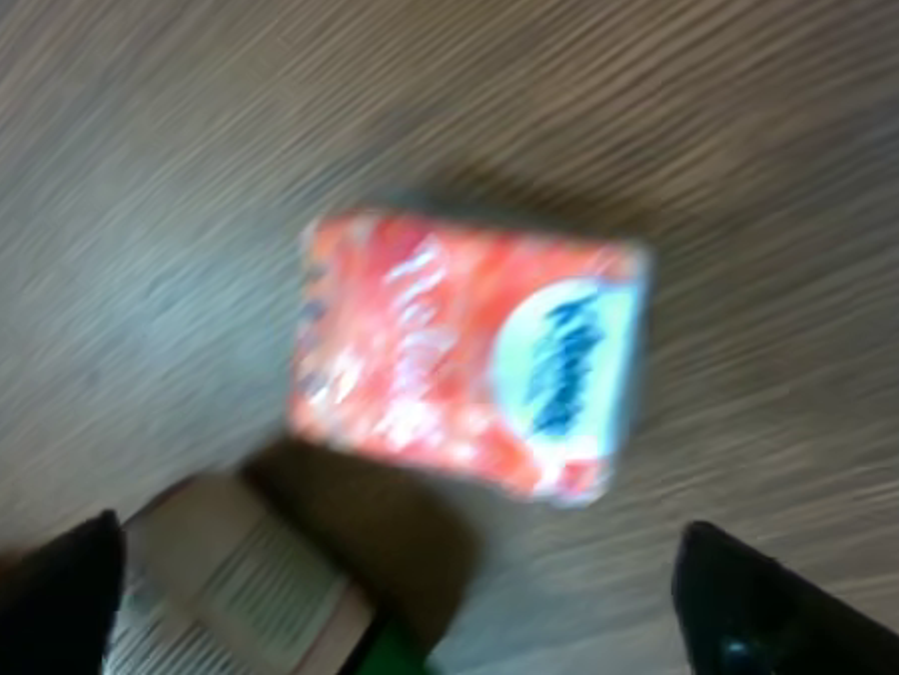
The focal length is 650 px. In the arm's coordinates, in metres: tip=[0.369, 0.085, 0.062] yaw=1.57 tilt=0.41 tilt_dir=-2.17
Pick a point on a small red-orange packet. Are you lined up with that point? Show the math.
Small red-orange packet: pixel (464, 374)
Spot straight below the gripper: (473, 437)
Offset right in the image ≈ -0.002 m
Offset up in the image ≈ 0.014 m
Image right, in the arm's axes = (cos(yaw), sin(yaw)) = (cos(1.57), sin(1.57)) = (0.001, 1.000)
Image up, in the arm's axes = (-sin(yaw), cos(yaw)) = (-1.000, 0.001)
Move = offset right × image right + offset up × image up = -0.002 × (0.001, 1.000) + 0.014 × (-1.000, 0.001) = (-0.014, -0.002) m
Target = tip + move = (0.369, 0.085) + (-0.014, -0.002) = (0.355, 0.083) m
Length of the move = √((-0.014)² + (-0.002)²) = 0.014 m
Lined up (within 0.02 m)? 0.014 < 0.02, so yes
